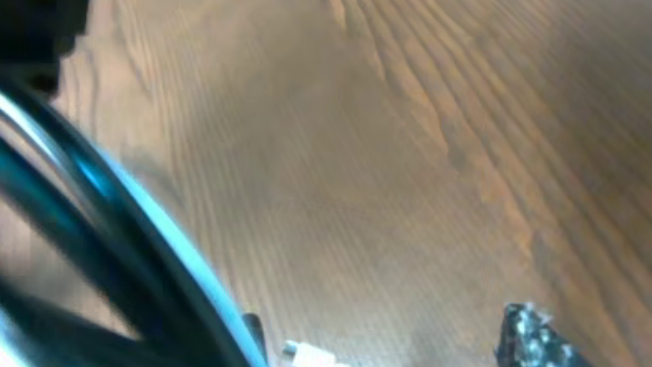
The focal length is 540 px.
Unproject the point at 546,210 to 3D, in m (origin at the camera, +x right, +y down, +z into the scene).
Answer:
(0.125, 0.015, 0.295)

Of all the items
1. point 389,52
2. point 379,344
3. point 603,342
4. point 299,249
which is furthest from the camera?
point 389,52

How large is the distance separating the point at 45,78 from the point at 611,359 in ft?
0.842

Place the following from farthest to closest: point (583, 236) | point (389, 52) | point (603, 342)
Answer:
point (389, 52) > point (583, 236) > point (603, 342)

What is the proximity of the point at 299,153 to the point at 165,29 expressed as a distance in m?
0.265

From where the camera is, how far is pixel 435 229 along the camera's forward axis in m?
0.321

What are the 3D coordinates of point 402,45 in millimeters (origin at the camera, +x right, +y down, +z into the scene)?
(59, -106, 409)

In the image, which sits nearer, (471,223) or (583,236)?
(583,236)

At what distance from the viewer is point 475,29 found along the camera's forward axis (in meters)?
0.384

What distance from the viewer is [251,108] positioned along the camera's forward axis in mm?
449

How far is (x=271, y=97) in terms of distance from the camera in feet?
1.462

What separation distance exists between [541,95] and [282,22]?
25.2 cm

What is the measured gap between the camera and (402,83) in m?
0.389

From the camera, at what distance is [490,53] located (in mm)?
366

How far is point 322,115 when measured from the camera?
1.341ft

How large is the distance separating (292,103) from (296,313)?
0.172 meters

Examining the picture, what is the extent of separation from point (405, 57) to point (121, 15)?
381 millimetres

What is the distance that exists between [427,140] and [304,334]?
147mm

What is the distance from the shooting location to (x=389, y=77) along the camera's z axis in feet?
1.306

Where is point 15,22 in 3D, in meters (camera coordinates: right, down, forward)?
(-0.077, -0.040, 0.139)

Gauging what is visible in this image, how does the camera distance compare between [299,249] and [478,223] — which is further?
[299,249]

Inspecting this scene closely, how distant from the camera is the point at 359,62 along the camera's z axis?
420 mm

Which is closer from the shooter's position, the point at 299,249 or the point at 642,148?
the point at 642,148
